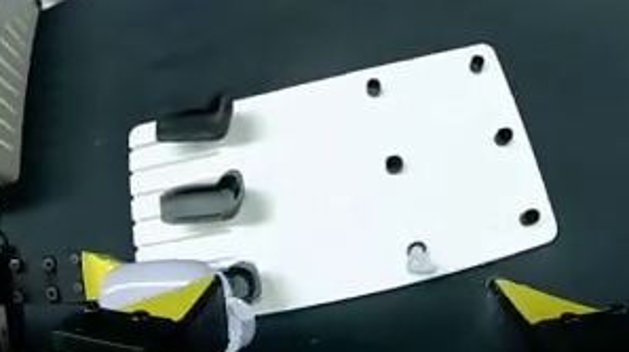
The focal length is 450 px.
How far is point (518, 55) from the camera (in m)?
0.342
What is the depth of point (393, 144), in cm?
31.2
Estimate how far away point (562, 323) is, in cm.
7.7
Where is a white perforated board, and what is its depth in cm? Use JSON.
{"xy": [326, 222], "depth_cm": 29.4}
